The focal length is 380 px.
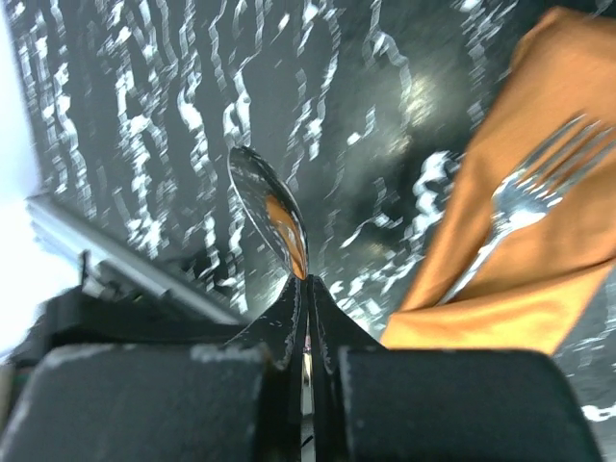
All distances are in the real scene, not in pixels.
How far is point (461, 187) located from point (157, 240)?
1.103ft

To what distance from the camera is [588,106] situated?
0.498ft

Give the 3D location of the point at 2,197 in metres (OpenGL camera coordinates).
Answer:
(-0.472, 0.057, -0.568)

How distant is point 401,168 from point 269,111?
4.28 inches

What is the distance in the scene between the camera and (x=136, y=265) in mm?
464

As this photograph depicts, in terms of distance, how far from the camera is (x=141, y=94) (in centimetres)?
35.3

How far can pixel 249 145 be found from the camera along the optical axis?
30.0 centimetres

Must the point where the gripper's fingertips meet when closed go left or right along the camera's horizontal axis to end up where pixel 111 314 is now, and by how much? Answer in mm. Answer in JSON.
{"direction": "left", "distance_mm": 86}

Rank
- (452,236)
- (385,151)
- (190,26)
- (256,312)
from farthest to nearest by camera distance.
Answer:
1. (256,312)
2. (190,26)
3. (385,151)
4. (452,236)

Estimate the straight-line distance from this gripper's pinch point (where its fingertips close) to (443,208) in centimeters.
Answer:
12.2

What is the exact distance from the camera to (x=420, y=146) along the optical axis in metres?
0.226

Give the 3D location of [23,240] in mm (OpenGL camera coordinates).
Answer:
(-480, -8, -620)

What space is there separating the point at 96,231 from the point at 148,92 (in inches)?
9.35

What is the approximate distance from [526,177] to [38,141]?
579 mm

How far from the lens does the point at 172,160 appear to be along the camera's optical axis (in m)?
0.359

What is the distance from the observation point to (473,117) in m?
0.205

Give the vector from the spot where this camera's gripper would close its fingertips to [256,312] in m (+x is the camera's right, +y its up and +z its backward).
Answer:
(-0.052, -0.056, -0.218)

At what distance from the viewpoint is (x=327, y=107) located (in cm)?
25.1

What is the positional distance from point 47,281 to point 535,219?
0.763 metres

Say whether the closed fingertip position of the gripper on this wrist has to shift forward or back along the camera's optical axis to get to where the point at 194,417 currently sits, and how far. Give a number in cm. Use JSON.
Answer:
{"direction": "back", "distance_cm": 11.4}

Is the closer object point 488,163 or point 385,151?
point 488,163

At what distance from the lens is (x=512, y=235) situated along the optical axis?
204 mm

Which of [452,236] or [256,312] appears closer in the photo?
[452,236]

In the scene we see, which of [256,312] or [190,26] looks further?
[256,312]

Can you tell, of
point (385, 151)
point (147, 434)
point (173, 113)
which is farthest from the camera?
point (173, 113)

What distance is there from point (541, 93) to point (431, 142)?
69mm

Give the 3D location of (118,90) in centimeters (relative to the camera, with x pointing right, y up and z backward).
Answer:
(-19.1, 14.3, -37.0)
